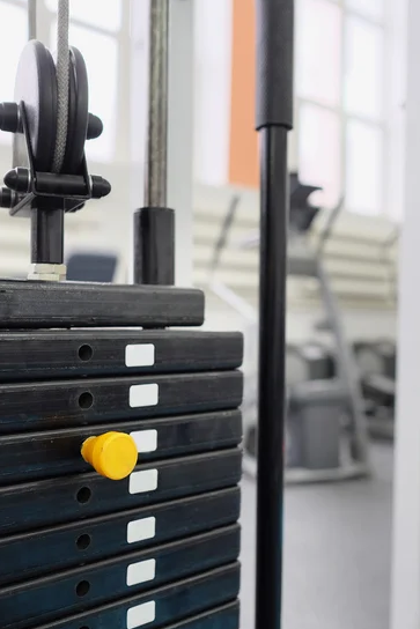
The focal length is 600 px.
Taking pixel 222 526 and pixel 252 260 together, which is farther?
pixel 252 260

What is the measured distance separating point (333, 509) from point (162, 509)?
175 cm

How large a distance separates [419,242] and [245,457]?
1.96 meters

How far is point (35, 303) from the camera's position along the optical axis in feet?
1.42

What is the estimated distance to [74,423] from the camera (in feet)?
1.48

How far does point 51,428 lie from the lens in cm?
44

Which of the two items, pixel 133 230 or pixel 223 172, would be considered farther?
pixel 223 172

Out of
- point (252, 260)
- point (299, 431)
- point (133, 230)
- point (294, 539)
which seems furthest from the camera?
point (252, 260)

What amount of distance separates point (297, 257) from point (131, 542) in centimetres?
249

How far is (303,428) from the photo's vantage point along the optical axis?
2.57 meters

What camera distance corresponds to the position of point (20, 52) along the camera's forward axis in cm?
53

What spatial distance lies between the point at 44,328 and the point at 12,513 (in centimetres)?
13

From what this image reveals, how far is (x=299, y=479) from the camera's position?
244cm

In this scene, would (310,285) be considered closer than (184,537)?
No

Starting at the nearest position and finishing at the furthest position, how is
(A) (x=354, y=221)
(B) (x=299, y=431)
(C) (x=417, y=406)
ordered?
(C) (x=417, y=406) < (B) (x=299, y=431) < (A) (x=354, y=221)

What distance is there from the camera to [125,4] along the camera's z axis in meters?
3.16

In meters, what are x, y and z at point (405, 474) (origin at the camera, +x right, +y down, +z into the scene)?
(0.26, 0.22, 0.81)

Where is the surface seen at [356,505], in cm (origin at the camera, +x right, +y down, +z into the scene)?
(53, 69, 216)

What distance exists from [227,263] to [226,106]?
964 mm

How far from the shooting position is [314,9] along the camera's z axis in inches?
179

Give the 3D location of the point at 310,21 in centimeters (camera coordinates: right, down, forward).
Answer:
(75, -220, 455)

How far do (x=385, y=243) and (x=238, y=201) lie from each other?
1.79 meters

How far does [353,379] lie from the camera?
2795mm
